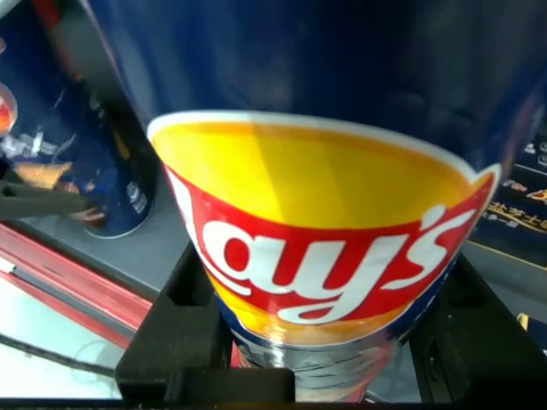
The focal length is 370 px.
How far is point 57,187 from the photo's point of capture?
25.3 centimetres

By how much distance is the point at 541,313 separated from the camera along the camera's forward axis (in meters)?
0.27

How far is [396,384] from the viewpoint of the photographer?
26.2cm

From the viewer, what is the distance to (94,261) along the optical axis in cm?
37.9

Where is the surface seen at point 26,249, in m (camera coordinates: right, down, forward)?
(-0.255, 0.047, 0.395)

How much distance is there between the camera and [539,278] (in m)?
0.28

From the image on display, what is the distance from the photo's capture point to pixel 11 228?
40.1 cm

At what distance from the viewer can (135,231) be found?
1.205 ft

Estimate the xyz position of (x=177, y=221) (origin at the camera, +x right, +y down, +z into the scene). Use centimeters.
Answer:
(-9.5, 1.7, 37.3)

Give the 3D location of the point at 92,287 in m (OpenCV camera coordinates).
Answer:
(-0.179, 0.082, 0.376)

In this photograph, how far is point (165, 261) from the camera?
0.36 m

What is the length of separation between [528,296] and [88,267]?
0.40m

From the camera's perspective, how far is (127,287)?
1.208ft
